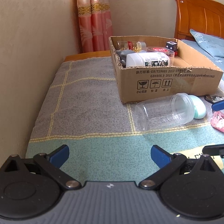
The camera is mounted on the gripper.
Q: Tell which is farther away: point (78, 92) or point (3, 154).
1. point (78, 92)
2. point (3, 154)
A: 1. point (78, 92)
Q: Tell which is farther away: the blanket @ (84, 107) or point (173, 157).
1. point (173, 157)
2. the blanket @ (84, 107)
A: 2. the blanket @ (84, 107)
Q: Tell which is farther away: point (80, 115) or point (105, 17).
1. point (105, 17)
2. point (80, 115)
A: 1. point (105, 17)
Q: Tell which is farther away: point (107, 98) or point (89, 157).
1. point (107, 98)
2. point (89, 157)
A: 1. point (107, 98)
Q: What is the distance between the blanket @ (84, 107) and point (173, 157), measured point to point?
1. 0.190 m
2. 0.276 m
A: 1. 0.190 m
